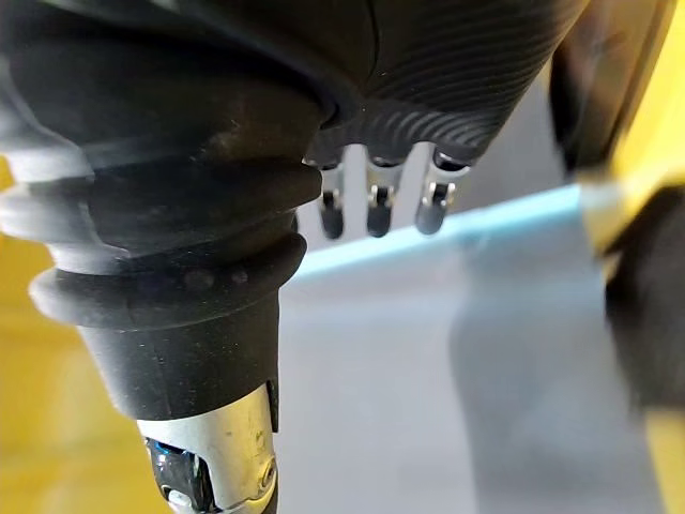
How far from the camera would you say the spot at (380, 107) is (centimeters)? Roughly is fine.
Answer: Roughly 8 centimetres from the viewpoint.
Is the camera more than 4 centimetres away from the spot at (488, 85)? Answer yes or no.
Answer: yes
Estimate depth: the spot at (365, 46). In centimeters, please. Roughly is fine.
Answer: It's about 6 centimetres away.
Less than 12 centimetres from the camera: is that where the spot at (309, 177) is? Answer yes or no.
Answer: yes
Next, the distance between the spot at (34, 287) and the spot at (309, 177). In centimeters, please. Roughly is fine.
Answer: 6 centimetres or so.
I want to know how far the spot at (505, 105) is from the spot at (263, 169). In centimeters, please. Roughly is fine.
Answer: About 7 centimetres apart.
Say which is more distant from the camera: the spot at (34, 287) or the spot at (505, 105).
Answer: The spot at (505, 105) lies farther out.
